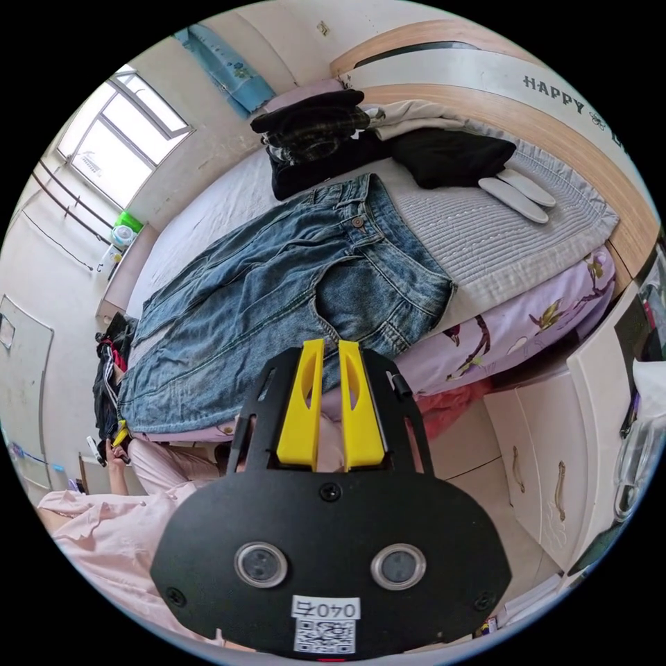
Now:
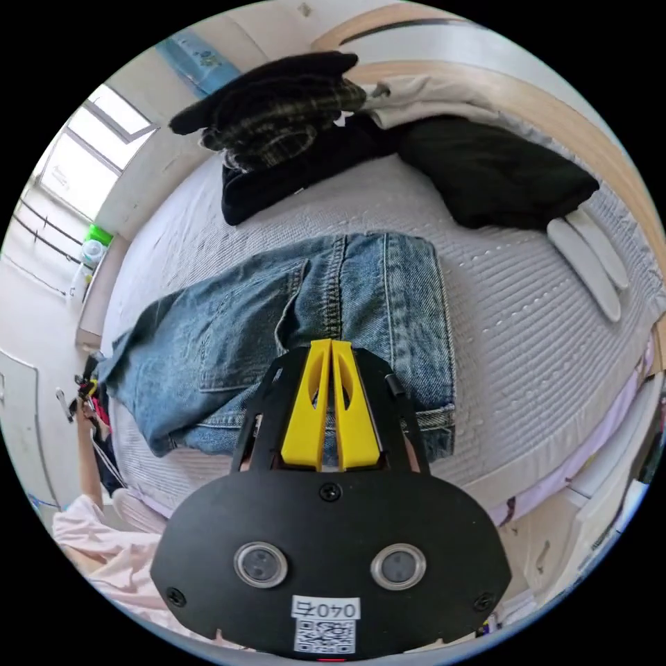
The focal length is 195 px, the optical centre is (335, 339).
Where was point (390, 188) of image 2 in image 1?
[384, 175]
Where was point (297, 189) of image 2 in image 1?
[326, 178]
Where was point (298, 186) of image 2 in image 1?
[327, 176]
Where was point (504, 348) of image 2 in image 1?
[443, 230]
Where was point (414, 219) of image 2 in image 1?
[395, 187]
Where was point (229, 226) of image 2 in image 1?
[276, 201]
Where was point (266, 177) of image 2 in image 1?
[306, 168]
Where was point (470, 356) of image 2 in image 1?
[423, 233]
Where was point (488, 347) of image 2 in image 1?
[434, 230]
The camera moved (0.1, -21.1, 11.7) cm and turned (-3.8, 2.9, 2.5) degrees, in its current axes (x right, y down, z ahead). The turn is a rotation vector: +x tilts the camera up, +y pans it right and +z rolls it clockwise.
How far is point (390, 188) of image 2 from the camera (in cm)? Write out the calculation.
In image 1: (384, 175)
Lens distortion: too large to triangulate
Depth by eye ≈ 23.7 cm
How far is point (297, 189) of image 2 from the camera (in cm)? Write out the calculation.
In image 1: (326, 178)
Lens distortion: too large to triangulate
Depth by eye ≈ 30.1 cm
